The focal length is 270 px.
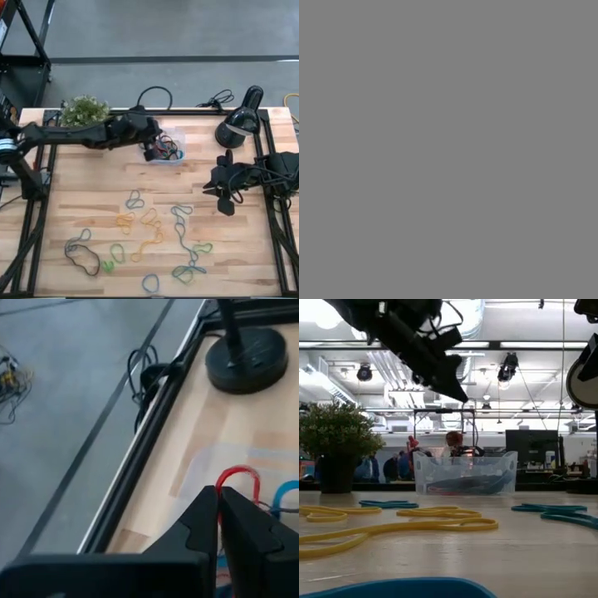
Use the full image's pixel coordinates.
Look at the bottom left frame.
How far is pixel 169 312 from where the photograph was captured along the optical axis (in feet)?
7.988

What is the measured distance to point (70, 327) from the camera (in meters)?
3.104

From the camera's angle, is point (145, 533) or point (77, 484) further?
point (77, 484)

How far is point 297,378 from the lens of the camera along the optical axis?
35.2 cm

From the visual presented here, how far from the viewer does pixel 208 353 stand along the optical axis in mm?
427

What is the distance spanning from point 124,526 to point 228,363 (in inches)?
10.80

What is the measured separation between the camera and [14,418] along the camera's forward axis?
97.99 inches

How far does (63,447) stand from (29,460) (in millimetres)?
286

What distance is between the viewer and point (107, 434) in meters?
1.861

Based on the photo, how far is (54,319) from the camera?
11.147 ft

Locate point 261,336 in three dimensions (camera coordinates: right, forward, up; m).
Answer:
(0.173, 0.395, 0.174)

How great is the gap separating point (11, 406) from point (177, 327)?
5.361 ft

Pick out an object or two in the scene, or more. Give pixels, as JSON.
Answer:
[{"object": "red rubber band", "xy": [239, 477]}]

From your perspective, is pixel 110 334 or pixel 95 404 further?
pixel 110 334

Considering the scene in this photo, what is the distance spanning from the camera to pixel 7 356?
2.976 m

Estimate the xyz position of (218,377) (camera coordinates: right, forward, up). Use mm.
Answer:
(103, 388, 105)

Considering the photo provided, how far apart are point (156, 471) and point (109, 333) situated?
257.7 cm

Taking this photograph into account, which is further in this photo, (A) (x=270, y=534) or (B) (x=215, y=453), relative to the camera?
(B) (x=215, y=453)
